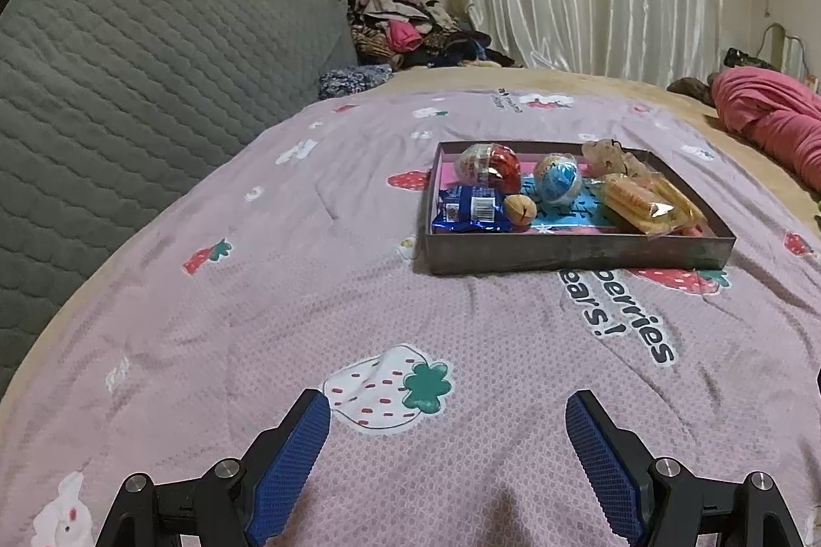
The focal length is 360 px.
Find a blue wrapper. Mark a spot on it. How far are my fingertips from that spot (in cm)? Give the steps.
Where the fingertips would meet: at (450, 391), depth: about 13.1 cm
Blue wrapper: at (464, 208), depth: about 32.2 cm
Forward = object depth - fingertip depth = 32.2 - 13.1 = 19.1 cm
Right of the fingertips: about 1.3 cm
Down from the fingertips: about -11.7 cm
Straight-line distance = sqrt(forward^2 + right^2 + down^2) = sqrt(19.1^2 + 1.3^2 + (-11.7)^2) = 22.4 cm
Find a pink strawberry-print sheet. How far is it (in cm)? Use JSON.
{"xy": [455, 527], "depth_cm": 13.8}
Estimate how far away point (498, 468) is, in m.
0.161
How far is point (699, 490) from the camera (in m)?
0.060
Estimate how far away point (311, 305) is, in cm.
25.4
